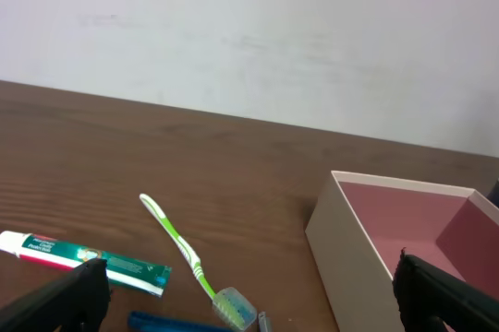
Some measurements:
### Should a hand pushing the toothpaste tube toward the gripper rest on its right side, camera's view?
no

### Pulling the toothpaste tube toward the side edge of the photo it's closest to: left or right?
left

